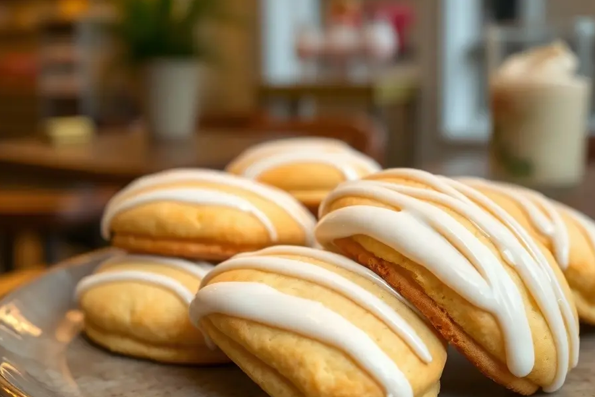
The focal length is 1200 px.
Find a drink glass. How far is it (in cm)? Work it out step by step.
Position in the image: (539, 102)
Opposite edges: (534, 186), (545, 26)
Size in pixels = √((545 - 534)² + (186 - 26)²) = 160 px
Actual size ≈ 12.0 cm
Distance = focal length × actual size / size in pixels = 1200 × 12.0 / 160 = 90.0 cm
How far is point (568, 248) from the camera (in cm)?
63.9
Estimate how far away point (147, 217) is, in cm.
65.3
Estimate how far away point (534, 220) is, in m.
0.641
